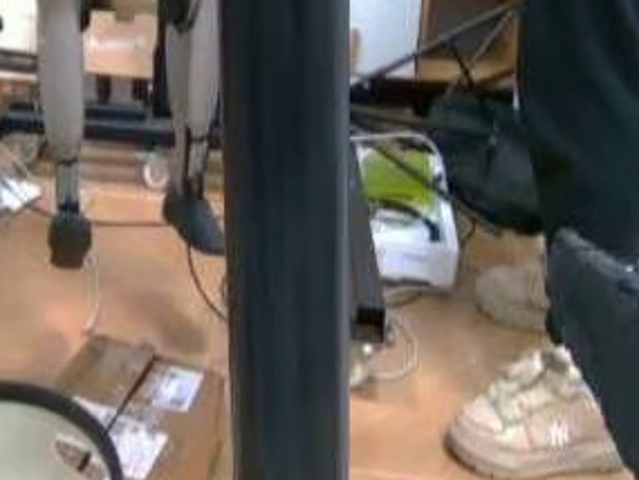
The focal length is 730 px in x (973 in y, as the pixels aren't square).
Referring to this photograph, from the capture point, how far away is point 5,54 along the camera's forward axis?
2039 mm

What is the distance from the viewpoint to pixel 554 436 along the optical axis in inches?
47.33

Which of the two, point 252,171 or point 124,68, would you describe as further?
point 124,68

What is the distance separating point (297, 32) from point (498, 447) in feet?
3.375

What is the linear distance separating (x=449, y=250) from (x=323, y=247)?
1.409 meters

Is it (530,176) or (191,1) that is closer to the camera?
(191,1)

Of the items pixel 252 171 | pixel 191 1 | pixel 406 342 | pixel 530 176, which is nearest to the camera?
pixel 252 171

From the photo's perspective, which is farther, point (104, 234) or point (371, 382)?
point (104, 234)

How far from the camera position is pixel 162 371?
95.9 centimetres

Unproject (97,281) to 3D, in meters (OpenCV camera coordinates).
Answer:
(-0.483, 0.067, 1.535)

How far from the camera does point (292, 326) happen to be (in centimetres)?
26.4

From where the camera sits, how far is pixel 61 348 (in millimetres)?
1333

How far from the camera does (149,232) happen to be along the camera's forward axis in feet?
5.633

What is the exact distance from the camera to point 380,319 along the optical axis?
129.3 cm

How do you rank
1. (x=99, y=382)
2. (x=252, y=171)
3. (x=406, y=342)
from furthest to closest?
(x=406, y=342), (x=99, y=382), (x=252, y=171)

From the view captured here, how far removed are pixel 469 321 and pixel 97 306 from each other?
0.758m

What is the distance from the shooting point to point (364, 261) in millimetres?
1401

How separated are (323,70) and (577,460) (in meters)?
1.090

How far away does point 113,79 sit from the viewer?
2.017 meters

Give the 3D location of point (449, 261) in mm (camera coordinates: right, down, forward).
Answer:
(269, 33, 1645)

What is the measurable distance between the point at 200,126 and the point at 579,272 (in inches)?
46.72

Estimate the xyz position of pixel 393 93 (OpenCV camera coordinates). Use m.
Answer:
(0.212, -0.334, 2.281)

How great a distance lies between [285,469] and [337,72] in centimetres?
11.2
